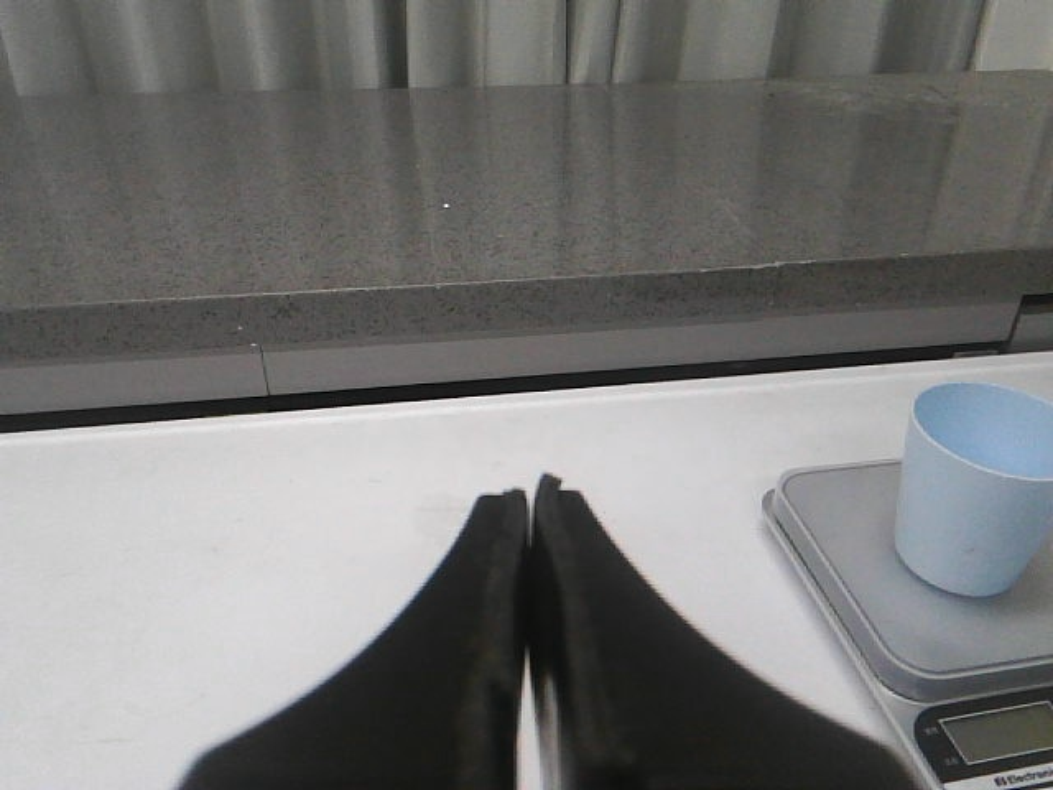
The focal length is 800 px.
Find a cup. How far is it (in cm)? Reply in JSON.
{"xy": [974, 511], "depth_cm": 35.6}
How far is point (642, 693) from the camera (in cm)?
6.8
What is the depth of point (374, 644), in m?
0.078
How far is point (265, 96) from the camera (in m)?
1.044
